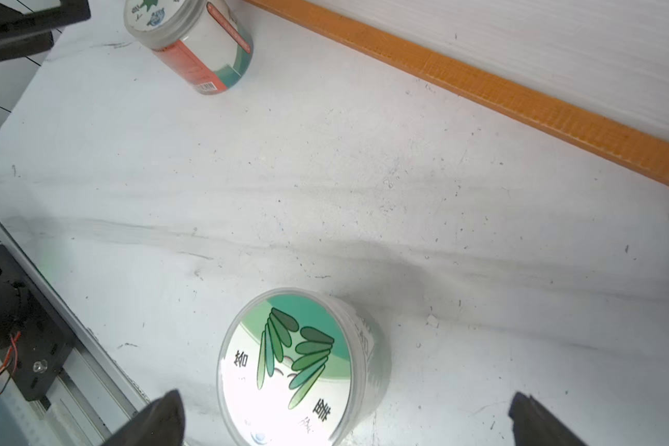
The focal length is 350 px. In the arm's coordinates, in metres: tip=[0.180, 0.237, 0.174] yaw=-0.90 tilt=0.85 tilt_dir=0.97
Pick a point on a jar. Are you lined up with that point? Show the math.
Jar: pixel (180, 19)
Spot straight below the gripper: (418, 376)
Offset right in the picture ≈ -0.175 m
Offset up in the picture ≈ 0.262 m
Picture right, in the arm's axes = (cos(yaw), sin(yaw)) = (cos(-0.90), sin(-0.90)) = (0.622, -0.783)
Picture up, in the arm's axes = (-sin(yaw), cos(yaw)) = (0.783, 0.622)
Move = offset right · picture right + offset up · picture up = -0.175 · (0.622, -0.783) + 0.262 · (0.783, 0.622) = (0.096, 0.300) m
Goal = tip + move = (0.180, 0.237) + (0.096, 0.300) = (0.276, 0.537) m
Length of the move = √(0.096² + 0.300²) = 0.315 m
Lined up (within 0.02 m)? 0.315 ≥ 0.02, so no
